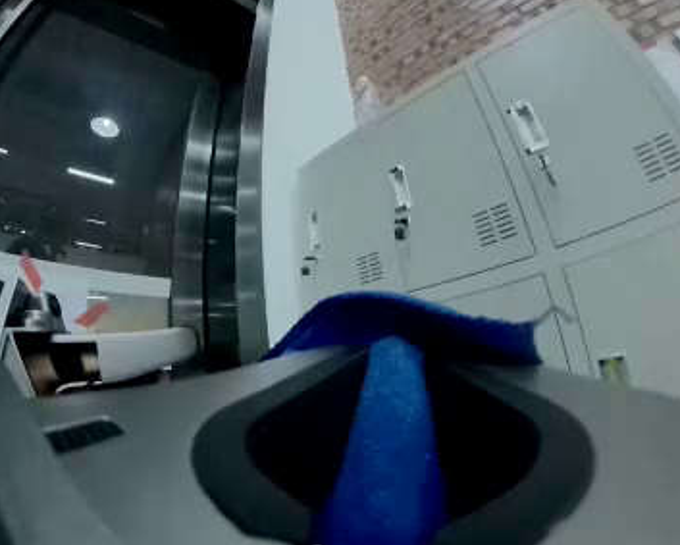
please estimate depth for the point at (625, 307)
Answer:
around 30.3cm
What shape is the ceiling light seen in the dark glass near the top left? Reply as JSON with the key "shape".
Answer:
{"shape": "round"}
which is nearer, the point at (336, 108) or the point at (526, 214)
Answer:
the point at (526, 214)
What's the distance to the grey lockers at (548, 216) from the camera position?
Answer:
around 38.2cm
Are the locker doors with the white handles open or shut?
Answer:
Shut
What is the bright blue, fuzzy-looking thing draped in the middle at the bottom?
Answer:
A blue cloth
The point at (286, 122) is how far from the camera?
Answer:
around 94.1cm
